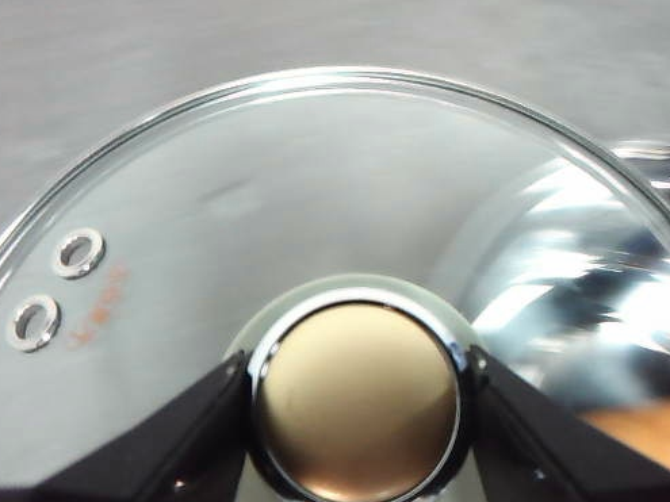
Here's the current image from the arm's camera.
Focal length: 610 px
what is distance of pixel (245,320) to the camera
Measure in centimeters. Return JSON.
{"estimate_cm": 19.9}
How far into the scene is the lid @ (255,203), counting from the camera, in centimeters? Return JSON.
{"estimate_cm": 20.3}
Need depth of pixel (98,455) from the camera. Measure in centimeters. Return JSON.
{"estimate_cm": 8.9}
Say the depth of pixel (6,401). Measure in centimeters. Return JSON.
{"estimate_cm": 17.0}
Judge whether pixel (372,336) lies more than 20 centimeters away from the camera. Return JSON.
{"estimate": false}
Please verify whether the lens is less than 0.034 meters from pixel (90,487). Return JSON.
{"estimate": false}
